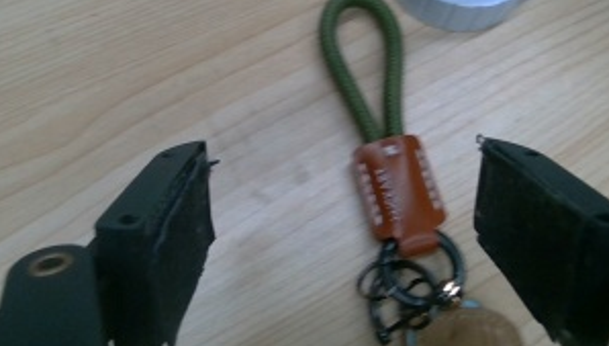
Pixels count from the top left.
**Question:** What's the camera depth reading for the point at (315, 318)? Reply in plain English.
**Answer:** Around 14.6 centimetres.

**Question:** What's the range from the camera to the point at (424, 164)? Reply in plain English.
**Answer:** I'd estimate 15.0 centimetres.

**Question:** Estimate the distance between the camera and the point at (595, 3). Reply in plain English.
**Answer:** Around 18.5 centimetres.

